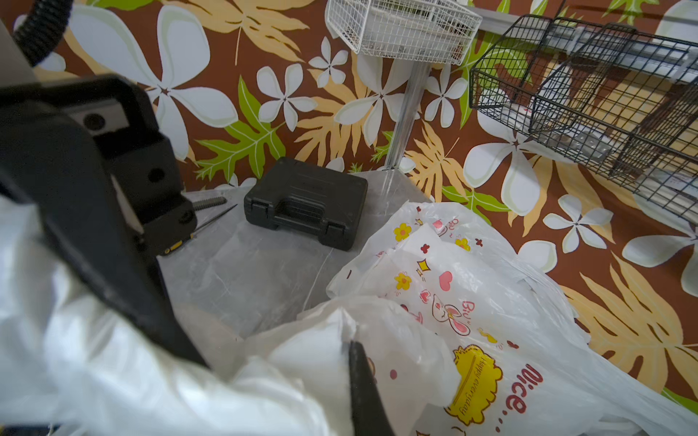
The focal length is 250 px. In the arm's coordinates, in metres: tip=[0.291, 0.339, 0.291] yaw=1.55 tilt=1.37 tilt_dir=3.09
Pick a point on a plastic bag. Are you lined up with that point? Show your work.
Plastic bag: pixel (437, 262)
Going straight down, the gripper lands at: (349, 357)
Error right in the image ≈ 0.183 m
Error up in the image ≈ 0.239 m
Image right, in the arm's axes = (cos(yaw), sin(yaw)) = (cos(1.55), sin(1.55)) = (0.021, 1.000)
Image up, in the arm's axes = (-sin(yaw), cos(yaw)) = (-1.000, 0.021)
Move = error right * image right + error up * image up = 0.183 * (0.021, 1.000) + 0.239 * (-1.000, 0.021) = (-0.235, 0.188) m
Goal = tip + move = (0.291, 0.339) + (-0.235, 0.188) = (0.056, 0.527) m
Distance to move = sqrt((-0.235)^2 + 0.188^2) = 0.301 m
Lined up (within 0.02 m)? 0.301 >= 0.02, so no
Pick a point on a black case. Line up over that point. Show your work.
Black case: pixel (309, 198)
Going straight down, the gripper lands at: (349, 357)
Error right in the image ≈ -0.051 m
Error up in the image ≈ 0.376 m
Image right, in the arm's axes = (cos(yaw), sin(yaw)) = (cos(1.55), sin(1.55)) = (0.021, 1.000)
Image up, in the arm's axes = (-sin(yaw), cos(yaw)) = (-1.000, 0.021)
Move = error right * image right + error up * image up = -0.051 * (0.021, 1.000) + 0.376 * (-1.000, 0.021) = (-0.377, -0.043) m
Goal = tip + move = (0.291, 0.339) + (-0.377, -0.043) = (-0.086, 0.296) m
Distance to move = sqrt((-0.377)^2 + (-0.043)^2) = 0.379 m
Lined up to begin with (within 0.02 m)? 0.379 >= 0.02, so no
